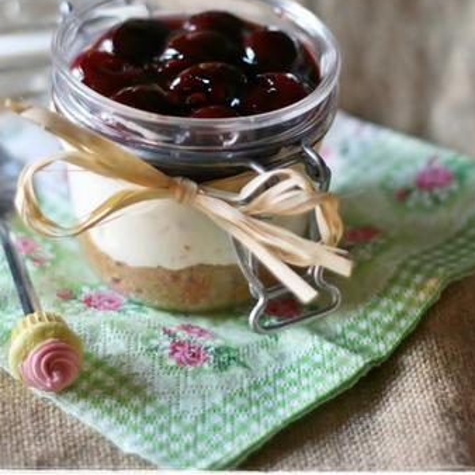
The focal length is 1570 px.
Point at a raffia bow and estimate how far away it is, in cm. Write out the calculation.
Pixel: (198, 198)
Opposite edges: (7, 106), (350, 260)
Span in pixels = sqrt((350 - 7)^2 + (260 - 106)^2) = 376 px
True span: about 10.5 cm
Distance from the camera = focal length * true span / span in pixels = 1570 * 10.5 / 376 = 43.8 cm
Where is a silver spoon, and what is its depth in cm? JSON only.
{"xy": [37, 328], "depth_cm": 44.3}
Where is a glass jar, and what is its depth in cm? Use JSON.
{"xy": [183, 148], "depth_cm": 43.9}
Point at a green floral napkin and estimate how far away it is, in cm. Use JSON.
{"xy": [196, 356], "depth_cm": 46.0}
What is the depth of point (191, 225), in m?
0.455
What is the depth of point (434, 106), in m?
0.603
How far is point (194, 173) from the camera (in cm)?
44.3
